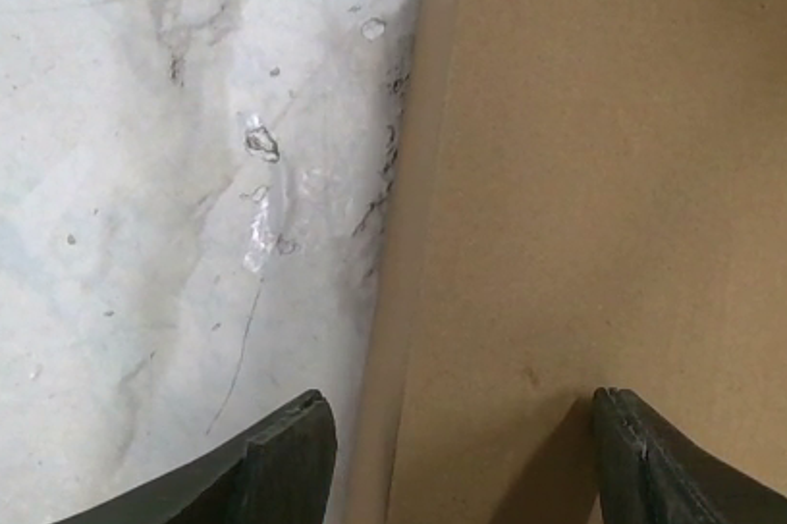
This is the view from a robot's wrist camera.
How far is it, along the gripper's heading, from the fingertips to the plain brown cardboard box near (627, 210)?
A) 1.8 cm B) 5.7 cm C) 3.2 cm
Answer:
C)
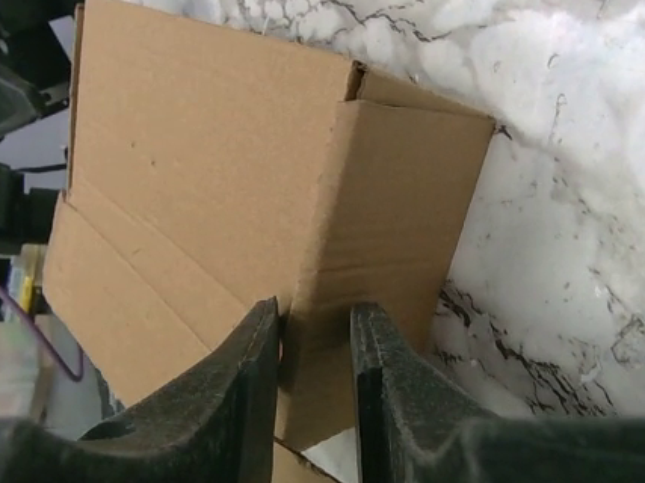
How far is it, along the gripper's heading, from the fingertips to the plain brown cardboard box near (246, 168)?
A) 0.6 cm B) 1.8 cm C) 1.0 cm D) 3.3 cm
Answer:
D)
